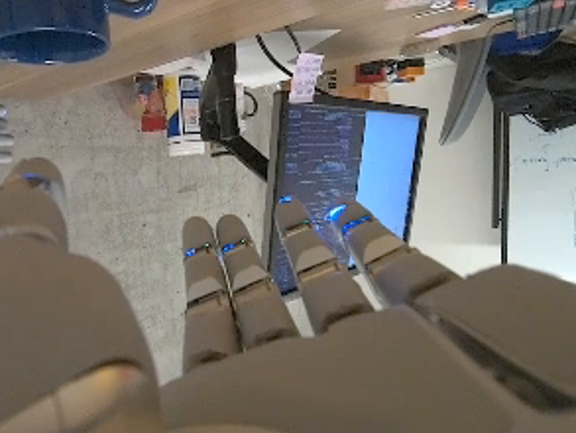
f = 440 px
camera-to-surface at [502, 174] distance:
1.97 metres
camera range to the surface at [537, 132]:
1.89 metres
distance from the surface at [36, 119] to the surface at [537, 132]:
1.76 metres
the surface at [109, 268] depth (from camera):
1.21 metres
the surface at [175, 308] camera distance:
1.46 metres
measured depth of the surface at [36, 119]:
1.00 metres
